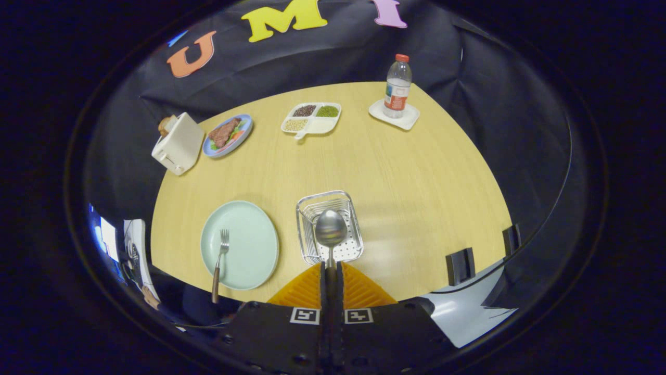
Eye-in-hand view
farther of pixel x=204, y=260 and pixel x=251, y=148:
pixel x=251, y=148
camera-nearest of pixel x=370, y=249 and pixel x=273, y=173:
pixel x=370, y=249
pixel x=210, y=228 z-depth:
287 millimeters
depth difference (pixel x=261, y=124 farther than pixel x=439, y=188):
173 millimeters
